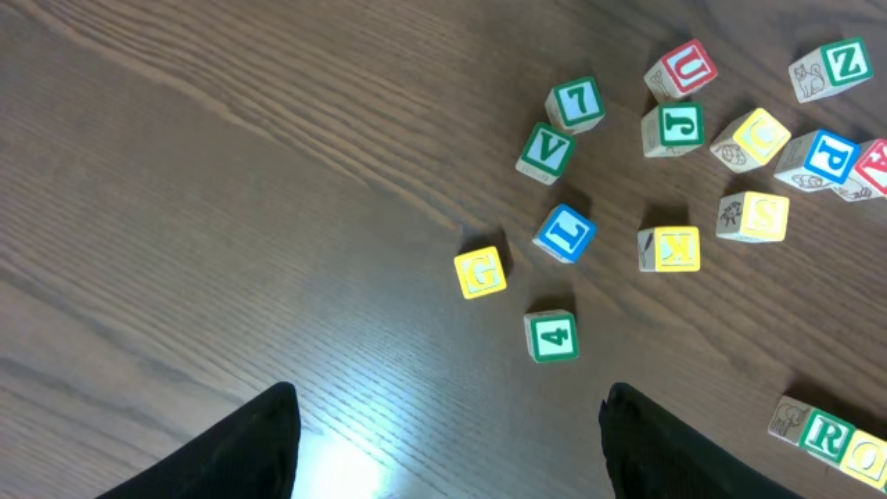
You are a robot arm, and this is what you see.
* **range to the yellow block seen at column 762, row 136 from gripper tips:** 321 millimetres
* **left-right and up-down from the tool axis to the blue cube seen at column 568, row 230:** right by 83 millimetres; down by 51 millimetres
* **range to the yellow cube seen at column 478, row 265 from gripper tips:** 215 millimetres
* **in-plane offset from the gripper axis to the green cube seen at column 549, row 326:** right by 70 millimetres; down by 108 millimetres
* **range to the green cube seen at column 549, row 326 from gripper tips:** 221 millimetres
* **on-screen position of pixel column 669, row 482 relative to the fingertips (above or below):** below
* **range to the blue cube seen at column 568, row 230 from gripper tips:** 232 millimetres
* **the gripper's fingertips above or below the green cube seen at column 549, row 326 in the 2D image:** below
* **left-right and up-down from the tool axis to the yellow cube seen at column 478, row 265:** right by 22 millimetres; down by 72 millimetres
